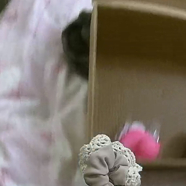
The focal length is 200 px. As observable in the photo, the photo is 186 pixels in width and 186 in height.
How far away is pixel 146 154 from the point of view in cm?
21.5

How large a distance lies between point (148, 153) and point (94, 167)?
0.122 meters

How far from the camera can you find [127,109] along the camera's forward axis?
285 mm

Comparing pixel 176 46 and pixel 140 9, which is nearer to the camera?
pixel 140 9

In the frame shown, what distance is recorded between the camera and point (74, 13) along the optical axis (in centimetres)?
44.4

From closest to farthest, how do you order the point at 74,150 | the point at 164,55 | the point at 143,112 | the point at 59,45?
the point at 74,150
the point at 143,112
the point at 164,55
the point at 59,45

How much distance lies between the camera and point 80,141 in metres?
0.260

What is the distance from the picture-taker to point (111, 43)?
296mm

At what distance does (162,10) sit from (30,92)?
21.9 cm

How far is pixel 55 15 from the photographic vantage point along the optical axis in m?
0.428

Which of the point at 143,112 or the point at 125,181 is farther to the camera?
the point at 143,112

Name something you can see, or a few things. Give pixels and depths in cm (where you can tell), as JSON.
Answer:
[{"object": "pink scrunchie", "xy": [140, 145], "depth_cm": 22.2}, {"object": "cardboard box", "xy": [179, 163], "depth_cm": 16.0}, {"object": "grey lace-trimmed scrunchie", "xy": [109, 170]}, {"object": "pink bed", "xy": [10, 113], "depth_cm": 27.7}]

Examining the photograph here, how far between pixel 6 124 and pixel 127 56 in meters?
0.209

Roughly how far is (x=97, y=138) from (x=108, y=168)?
0.019m

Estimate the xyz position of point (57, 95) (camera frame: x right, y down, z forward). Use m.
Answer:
(-0.054, 0.003, 0.312)

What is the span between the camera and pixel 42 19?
403mm

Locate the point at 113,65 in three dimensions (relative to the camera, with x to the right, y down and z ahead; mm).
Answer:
(32, -44, 316)

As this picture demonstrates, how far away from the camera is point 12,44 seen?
1.189 feet
